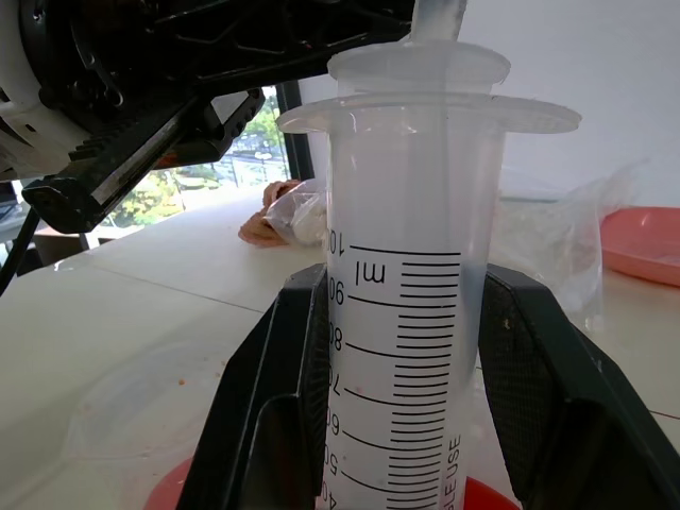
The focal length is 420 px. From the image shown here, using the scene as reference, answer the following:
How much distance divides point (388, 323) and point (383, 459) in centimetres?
3.0

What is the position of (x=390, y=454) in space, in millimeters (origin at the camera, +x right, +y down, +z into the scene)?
(11, 41, 86)

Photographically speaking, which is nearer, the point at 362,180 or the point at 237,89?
the point at 362,180

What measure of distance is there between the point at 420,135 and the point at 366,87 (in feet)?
0.049

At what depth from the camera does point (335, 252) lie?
0.084 meters

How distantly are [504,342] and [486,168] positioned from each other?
0.032 m

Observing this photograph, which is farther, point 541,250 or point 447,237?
point 541,250

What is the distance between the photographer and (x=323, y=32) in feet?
0.279

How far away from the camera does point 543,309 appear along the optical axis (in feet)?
0.230

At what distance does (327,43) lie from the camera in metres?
0.086

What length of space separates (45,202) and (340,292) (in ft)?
0.205

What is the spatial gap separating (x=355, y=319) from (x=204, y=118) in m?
0.071

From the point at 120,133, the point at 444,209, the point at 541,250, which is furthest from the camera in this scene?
the point at 541,250

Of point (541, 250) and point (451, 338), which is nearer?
point (451, 338)

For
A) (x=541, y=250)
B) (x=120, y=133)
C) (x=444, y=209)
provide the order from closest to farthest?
(x=444, y=209), (x=120, y=133), (x=541, y=250)

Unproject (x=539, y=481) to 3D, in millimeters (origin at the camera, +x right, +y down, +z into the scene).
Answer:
(32, 35, 64)

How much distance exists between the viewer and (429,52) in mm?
72

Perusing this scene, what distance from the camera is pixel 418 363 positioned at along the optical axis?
0.080 metres

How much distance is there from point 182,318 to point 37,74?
343mm

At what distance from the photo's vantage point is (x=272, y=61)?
93mm

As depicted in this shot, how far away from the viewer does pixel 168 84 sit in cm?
10.8

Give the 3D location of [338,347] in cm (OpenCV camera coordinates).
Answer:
(0.1, 1.9, 8.6)

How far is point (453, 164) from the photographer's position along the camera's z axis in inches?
2.92
